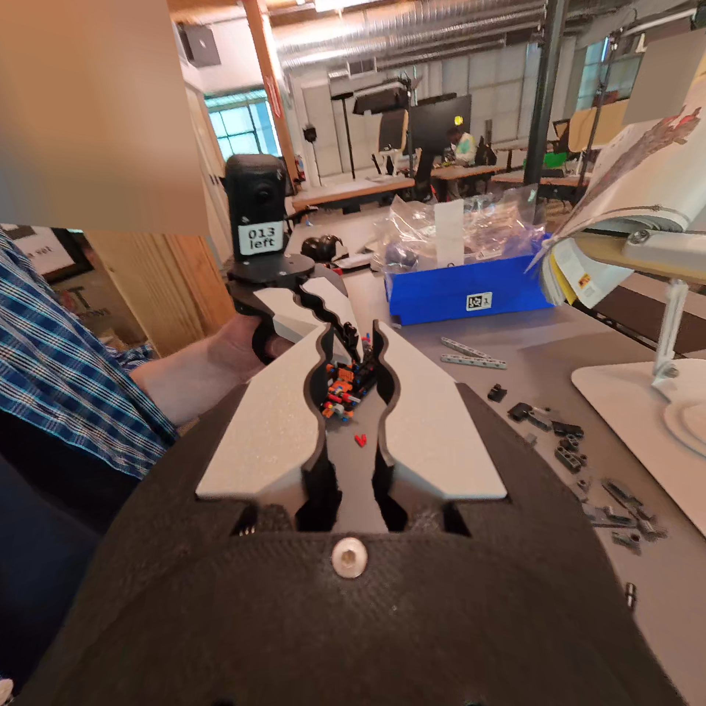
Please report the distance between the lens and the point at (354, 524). Roughly 0.262 meters.
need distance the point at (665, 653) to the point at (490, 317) Approximately 0.423 meters.
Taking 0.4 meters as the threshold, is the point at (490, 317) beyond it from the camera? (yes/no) Yes
